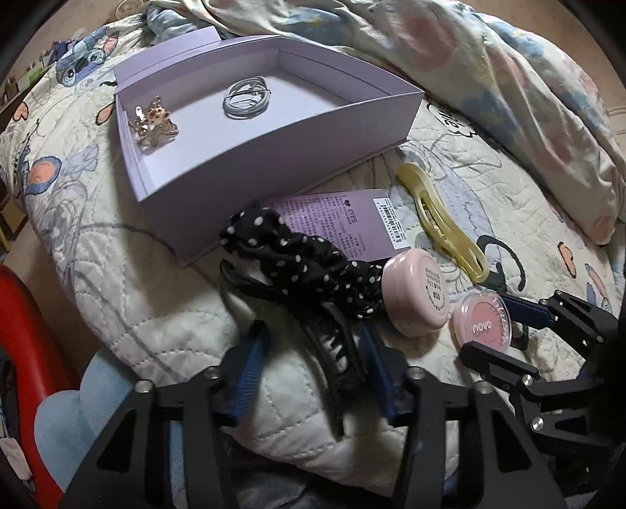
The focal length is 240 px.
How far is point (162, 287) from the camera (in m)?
0.116
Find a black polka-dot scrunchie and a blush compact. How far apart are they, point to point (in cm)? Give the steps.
Black polka-dot scrunchie: at (307, 267), depth ≈ 9.7 cm
Blush compact: at (416, 297), depth ≈ 10.9 cm
Difference across the image ≈ 5.5 cm
Depth difference = 10.9 − 9.7 = 1.2 cm
Straight-line distance = √(difference across the image² + depth difference²) = √(5.5² + 1.2²) = 5.6 cm
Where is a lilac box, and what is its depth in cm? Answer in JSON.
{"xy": [335, 110], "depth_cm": 11.4}
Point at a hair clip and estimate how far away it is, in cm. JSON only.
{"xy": [153, 124], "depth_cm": 15.6}
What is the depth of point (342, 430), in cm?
9.9
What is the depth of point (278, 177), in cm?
13.0
